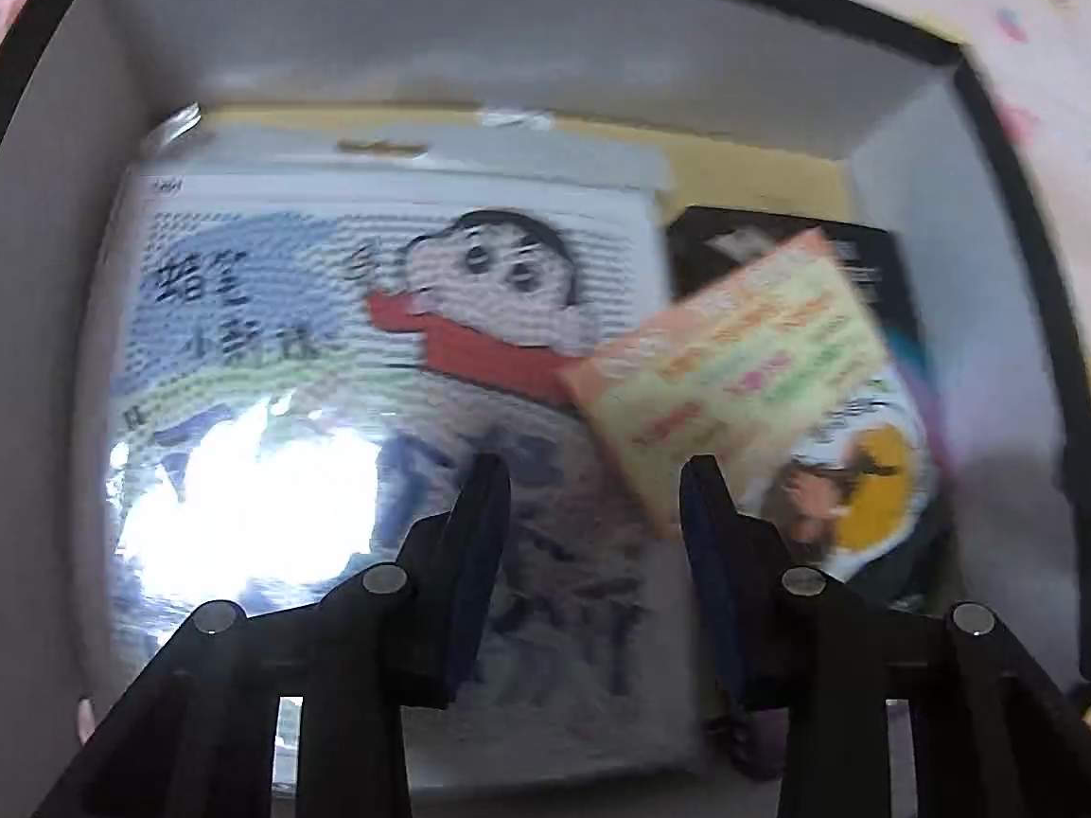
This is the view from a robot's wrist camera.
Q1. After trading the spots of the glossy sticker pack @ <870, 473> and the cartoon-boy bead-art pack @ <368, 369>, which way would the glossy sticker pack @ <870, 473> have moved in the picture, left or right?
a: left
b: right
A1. a

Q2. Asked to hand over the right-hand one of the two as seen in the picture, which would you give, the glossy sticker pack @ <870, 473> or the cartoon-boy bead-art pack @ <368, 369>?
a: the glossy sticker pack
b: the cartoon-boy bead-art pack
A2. a

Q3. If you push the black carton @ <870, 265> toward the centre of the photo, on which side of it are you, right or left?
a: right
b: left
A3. a

